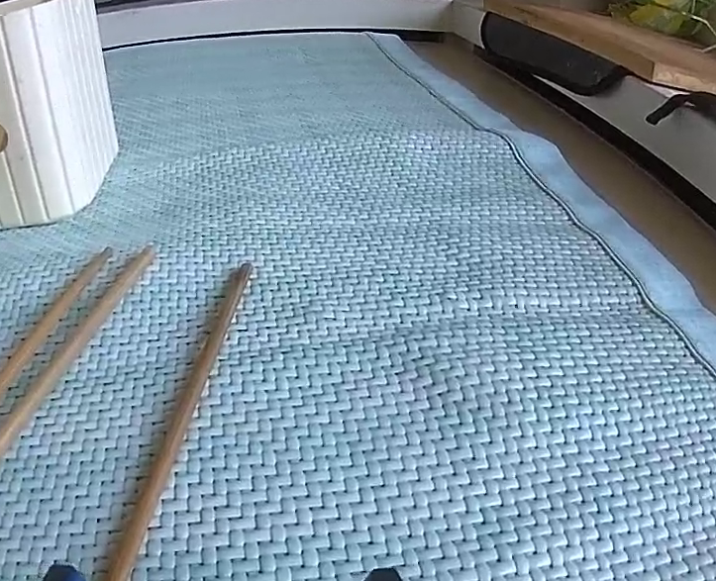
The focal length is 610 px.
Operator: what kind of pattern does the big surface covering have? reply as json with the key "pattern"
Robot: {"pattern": "woven zigzag"}
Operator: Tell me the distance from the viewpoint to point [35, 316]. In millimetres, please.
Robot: 232
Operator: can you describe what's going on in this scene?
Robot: a pale blue-green mat covers most of the surface, with three thin wooden sticks lying on the left side. a white ridged container stands at the upper left. at the upper right there's a wooden board with some leafy stuff on it.
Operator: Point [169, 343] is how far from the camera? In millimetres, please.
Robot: 226
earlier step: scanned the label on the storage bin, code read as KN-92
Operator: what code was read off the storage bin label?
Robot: the code on the storage bin label was KN-92.
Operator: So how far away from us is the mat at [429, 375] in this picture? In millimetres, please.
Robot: 215
